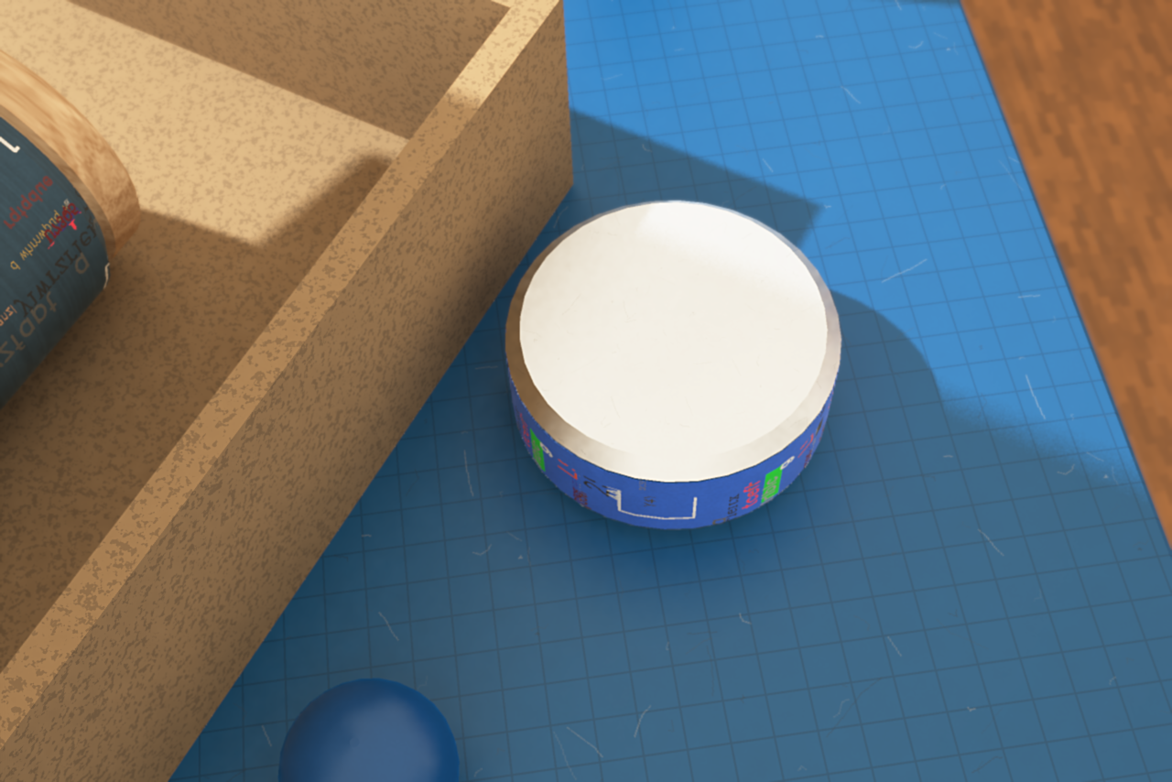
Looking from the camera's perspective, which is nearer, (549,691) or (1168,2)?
(549,691)

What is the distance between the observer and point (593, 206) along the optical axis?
42.2cm

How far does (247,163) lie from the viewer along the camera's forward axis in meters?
0.430

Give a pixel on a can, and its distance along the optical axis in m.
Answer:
[672,363], 0.351 m

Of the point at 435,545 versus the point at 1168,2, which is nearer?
the point at 435,545

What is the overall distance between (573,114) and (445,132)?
0.353 feet

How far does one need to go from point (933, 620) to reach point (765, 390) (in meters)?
0.071

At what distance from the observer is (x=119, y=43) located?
1.500ft

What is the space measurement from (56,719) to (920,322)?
0.245m

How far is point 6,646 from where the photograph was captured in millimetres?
352

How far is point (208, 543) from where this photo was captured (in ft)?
1.007

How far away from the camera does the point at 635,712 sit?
34.2 centimetres

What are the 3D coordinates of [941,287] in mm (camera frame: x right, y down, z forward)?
(101, -29, 403)

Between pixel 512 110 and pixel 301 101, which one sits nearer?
pixel 512 110

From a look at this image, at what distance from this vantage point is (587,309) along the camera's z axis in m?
0.360

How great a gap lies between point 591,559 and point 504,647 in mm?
32

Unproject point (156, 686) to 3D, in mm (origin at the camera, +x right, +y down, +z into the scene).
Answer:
(-94, 65, 312)

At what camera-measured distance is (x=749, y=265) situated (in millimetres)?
366
